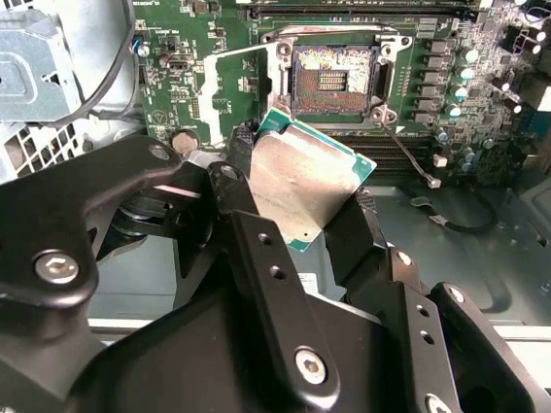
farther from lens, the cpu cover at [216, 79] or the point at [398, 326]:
The cpu cover at [216, 79]
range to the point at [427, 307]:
0.099 m
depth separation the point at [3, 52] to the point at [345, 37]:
0.069 m
